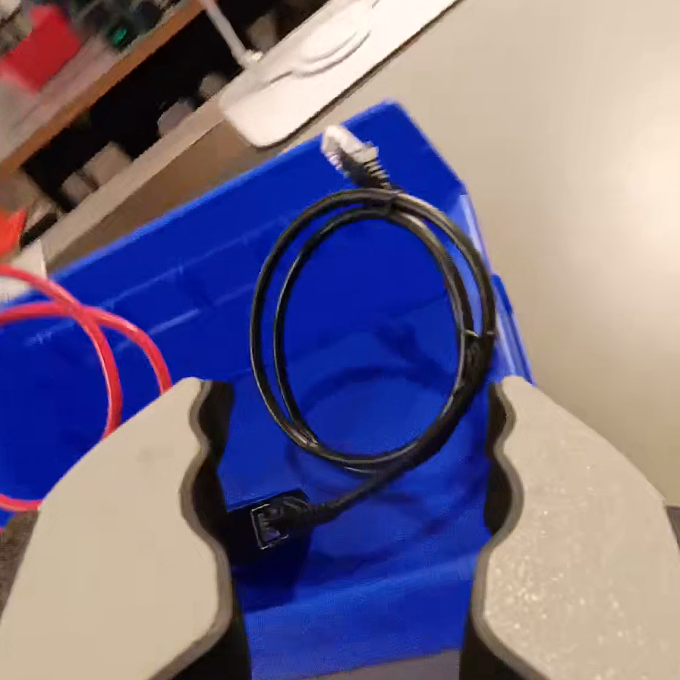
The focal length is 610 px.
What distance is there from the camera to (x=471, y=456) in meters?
0.265

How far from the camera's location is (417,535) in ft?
0.829

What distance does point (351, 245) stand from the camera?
0.309 meters

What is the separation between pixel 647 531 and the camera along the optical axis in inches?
3.19

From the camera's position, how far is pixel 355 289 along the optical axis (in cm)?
32.8

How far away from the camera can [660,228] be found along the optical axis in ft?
0.977

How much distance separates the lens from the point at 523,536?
81mm

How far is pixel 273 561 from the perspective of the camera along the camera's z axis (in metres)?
0.278
